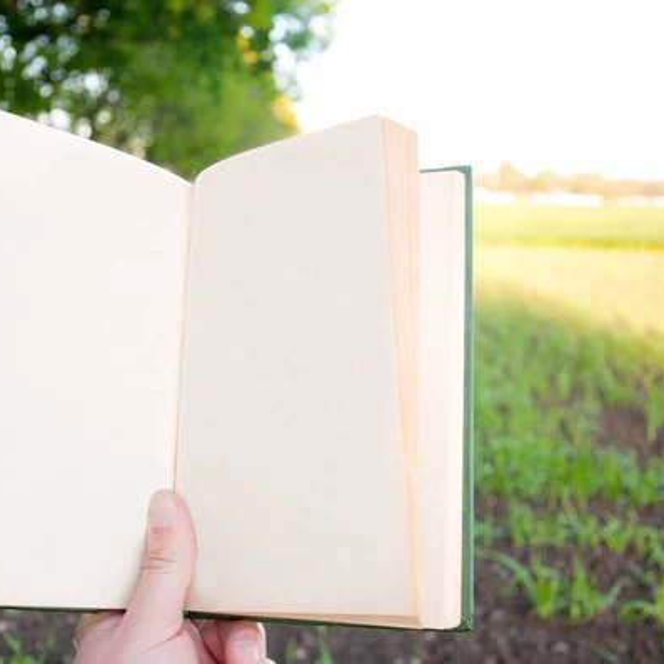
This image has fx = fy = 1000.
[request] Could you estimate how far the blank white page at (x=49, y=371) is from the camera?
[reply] 41.3 cm
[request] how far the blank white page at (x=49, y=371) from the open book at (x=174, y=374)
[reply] 5.3 cm
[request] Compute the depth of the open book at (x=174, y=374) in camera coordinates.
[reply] 43.0 cm
